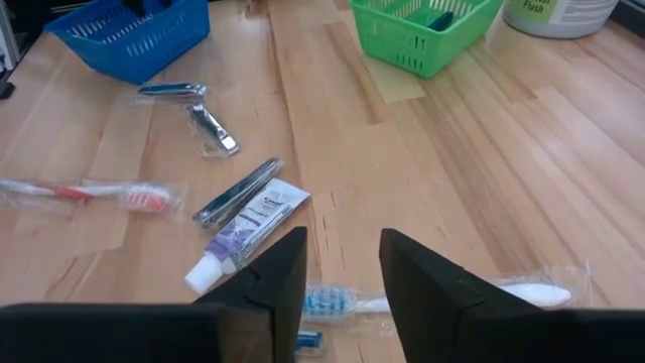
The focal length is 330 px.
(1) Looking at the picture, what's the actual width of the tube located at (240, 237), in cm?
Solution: Something like 2.6 cm.
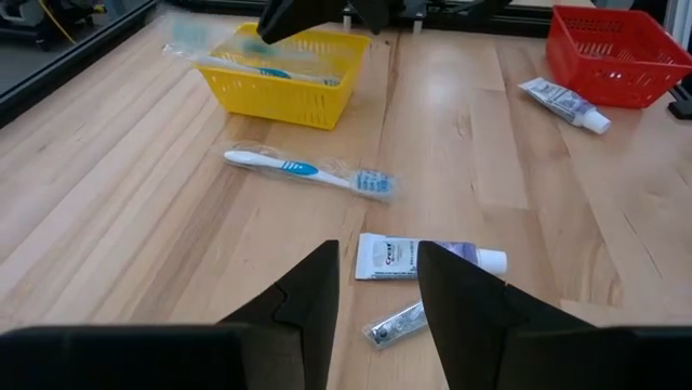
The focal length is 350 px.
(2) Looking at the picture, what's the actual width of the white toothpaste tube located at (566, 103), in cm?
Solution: Something like 3.0 cm.
